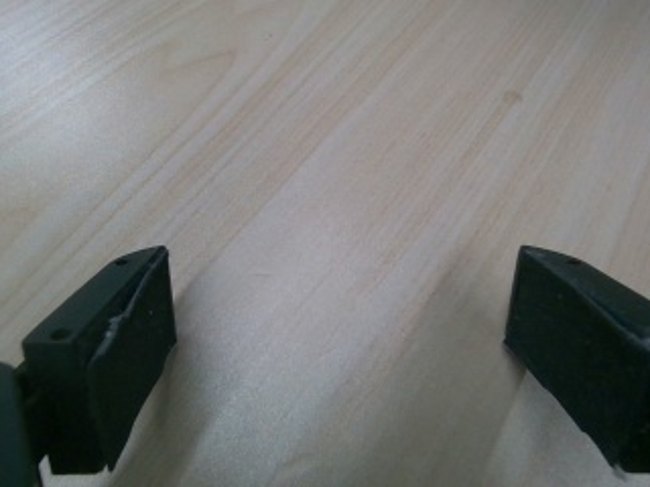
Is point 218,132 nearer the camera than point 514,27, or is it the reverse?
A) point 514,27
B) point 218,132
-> B
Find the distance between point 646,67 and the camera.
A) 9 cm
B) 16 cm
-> B
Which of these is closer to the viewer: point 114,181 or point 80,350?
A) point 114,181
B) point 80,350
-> B
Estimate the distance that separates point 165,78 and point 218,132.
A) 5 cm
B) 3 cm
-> B
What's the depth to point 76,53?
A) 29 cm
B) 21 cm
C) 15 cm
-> C
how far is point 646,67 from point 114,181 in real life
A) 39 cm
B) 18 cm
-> B
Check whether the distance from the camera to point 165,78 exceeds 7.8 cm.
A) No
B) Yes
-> B
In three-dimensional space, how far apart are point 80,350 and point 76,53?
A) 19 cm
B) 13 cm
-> B
